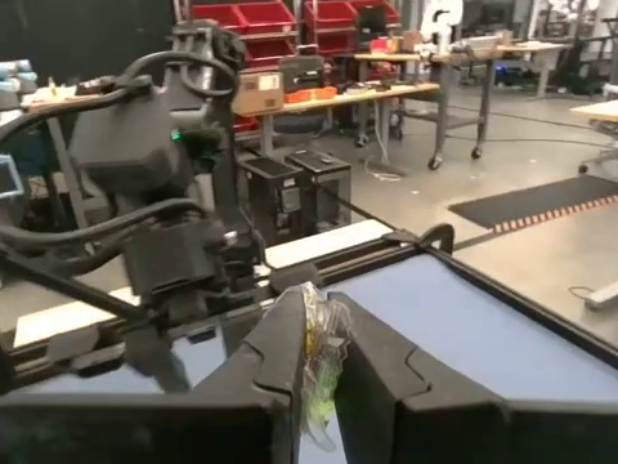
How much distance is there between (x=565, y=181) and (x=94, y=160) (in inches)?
149.33

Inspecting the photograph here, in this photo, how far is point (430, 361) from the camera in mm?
71

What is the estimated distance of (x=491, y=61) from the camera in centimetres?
370.3

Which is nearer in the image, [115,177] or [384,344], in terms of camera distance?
[384,344]

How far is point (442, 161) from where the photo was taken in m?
3.94

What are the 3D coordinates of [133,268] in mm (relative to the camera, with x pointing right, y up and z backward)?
(-108, -23, -248)

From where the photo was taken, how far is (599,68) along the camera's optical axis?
523.4 centimetres

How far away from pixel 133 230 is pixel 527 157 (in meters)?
4.28

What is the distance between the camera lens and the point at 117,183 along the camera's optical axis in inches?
9.76

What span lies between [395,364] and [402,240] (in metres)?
0.79

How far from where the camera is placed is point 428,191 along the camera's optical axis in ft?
10.91

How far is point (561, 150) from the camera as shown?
4058 mm

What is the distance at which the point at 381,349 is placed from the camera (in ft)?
0.24

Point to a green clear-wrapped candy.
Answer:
(317, 348)

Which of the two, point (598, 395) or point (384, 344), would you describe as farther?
point (598, 395)

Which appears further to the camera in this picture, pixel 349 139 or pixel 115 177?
pixel 349 139

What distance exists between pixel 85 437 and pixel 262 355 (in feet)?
0.12

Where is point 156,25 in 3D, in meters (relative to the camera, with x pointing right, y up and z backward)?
(-1.446, 1.950, -3.831)
